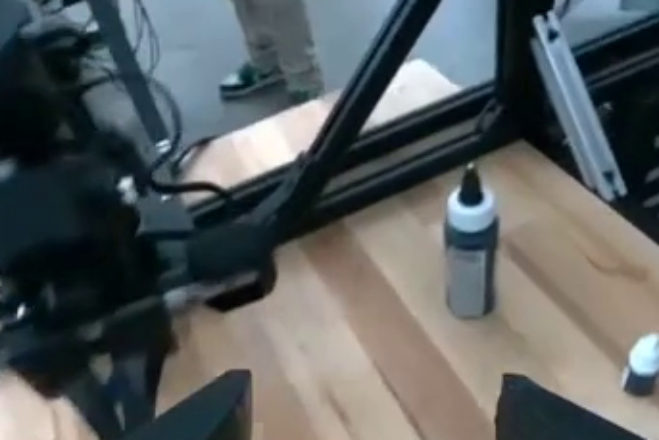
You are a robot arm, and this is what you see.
The z-distance from the camera to the tiny white-capped bottle seen at [646, 358] is 35.8 cm.
The sideways correction needed to align the end effector with the tiny white-capped bottle seen at [646, 358] is 17.2 cm right.
